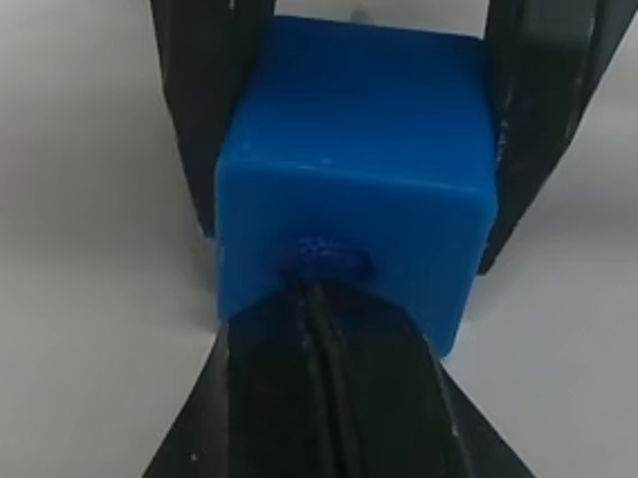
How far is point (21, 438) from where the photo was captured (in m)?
0.102

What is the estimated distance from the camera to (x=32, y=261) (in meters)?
0.118

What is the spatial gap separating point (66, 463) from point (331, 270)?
3.8 cm

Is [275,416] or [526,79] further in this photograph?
[526,79]

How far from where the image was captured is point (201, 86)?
101 mm

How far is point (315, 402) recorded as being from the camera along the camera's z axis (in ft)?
0.236

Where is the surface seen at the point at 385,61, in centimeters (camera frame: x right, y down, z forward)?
(0.8, -2.1, 10.6)

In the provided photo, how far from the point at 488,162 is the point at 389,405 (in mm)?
34

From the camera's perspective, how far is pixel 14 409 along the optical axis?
4.10 inches

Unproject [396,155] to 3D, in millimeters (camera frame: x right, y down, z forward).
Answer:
(8, -9, 94)

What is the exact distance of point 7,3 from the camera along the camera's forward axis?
157 millimetres

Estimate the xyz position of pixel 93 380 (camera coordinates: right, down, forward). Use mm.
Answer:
(-28, 17, 107)

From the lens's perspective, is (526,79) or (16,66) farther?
(16,66)

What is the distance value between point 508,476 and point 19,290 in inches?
2.82

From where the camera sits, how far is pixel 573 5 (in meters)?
0.094

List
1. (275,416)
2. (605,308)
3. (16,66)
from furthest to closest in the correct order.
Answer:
(16,66) > (605,308) > (275,416)

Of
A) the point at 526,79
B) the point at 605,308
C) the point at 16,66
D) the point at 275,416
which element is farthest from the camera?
the point at 16,66

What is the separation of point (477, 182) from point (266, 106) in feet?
0.080

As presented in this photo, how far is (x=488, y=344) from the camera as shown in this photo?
11.3cm

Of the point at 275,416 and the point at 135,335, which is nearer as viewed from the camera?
the point at 275,416

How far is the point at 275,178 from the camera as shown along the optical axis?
9.3 cm

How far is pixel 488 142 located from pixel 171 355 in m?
0.046

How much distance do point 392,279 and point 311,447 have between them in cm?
3.6
